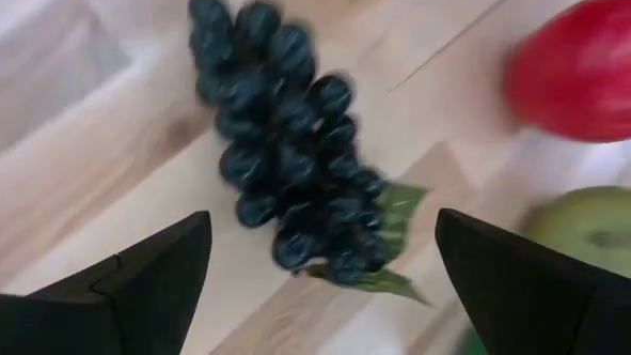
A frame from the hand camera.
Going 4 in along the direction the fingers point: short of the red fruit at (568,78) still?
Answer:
no
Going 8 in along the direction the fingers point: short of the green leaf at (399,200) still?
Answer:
no
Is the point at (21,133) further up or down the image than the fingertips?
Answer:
up
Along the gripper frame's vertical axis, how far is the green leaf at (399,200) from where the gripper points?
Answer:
down 1.3 in
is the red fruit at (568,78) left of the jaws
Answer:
no
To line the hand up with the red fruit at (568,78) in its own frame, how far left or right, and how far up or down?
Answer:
right 5.3 in / up 1.5 in
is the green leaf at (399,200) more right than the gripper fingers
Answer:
yes
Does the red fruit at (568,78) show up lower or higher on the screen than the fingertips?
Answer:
higher
